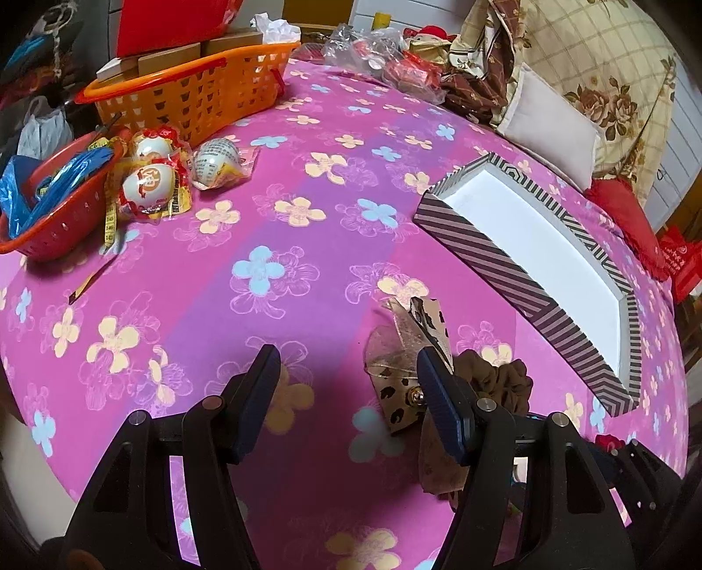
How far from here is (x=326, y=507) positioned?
11.1 cm

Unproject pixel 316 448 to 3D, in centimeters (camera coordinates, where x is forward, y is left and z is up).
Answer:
(13.0, 1.7, -8.9)

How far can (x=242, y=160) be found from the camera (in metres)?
0.238

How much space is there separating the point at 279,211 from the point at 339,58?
2.098ft

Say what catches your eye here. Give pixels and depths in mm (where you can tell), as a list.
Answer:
- red bowl (53, 228)
- orange basket (198, 97): 214 mm
- bow (395, 373): 155 mm

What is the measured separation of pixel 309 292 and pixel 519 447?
0.511ft

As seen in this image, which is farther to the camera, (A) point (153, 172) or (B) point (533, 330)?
(B) point (533, 330)

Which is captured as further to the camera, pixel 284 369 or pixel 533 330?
pixel 533 330

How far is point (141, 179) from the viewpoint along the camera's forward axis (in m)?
0.167

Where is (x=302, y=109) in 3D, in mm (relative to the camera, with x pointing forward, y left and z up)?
(369, 73, 291)

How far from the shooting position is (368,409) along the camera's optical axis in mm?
148

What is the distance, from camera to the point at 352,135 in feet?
1.106

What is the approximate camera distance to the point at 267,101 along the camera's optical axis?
340 mm

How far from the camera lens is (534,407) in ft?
0.533

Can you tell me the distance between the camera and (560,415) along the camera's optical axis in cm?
6.0

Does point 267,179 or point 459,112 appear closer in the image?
point 267,179

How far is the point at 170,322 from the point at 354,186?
0.209 m

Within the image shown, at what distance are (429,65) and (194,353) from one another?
38.25 inches
